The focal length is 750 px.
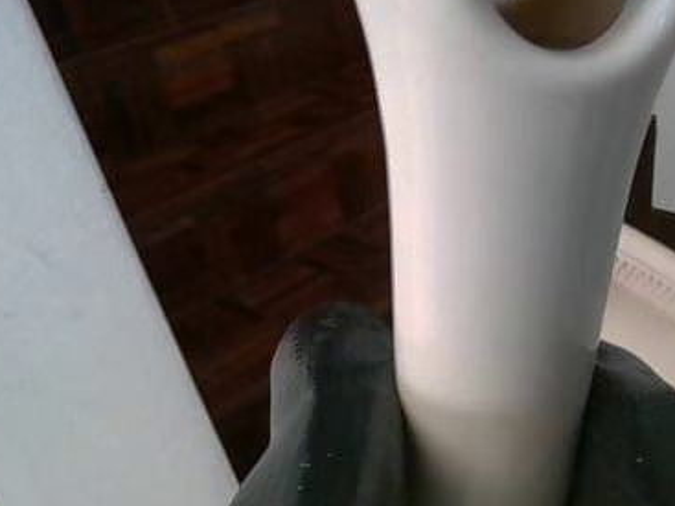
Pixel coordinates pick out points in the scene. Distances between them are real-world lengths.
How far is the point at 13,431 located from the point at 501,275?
0.48 metres

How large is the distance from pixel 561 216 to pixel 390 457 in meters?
0.03

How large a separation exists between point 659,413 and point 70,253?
0.45 meters

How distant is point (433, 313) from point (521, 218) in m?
0.01

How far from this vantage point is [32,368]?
1.558 feet

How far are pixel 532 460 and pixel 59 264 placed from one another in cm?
43.8

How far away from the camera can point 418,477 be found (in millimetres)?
79

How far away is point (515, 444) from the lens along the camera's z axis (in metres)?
0.07

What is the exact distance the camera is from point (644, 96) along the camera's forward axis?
0.194 ft

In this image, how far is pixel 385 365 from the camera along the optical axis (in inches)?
3.19

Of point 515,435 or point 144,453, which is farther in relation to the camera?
point 144,453

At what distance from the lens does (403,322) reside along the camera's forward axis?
2.83 inches

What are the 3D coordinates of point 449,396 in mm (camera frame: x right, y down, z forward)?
(11, 14, 72)

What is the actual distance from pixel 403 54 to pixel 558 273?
0.02m

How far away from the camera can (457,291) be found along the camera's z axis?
6.6 centimetres

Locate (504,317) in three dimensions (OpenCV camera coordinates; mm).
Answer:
(15, 6, 65)

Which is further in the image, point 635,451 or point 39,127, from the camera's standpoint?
point 39,127

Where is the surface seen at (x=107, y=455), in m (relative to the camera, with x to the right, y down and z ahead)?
(-0.154, 0.138, 0.518)

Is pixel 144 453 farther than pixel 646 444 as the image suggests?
Yes

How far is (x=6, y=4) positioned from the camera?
16.71 inches

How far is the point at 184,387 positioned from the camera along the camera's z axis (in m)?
0.54
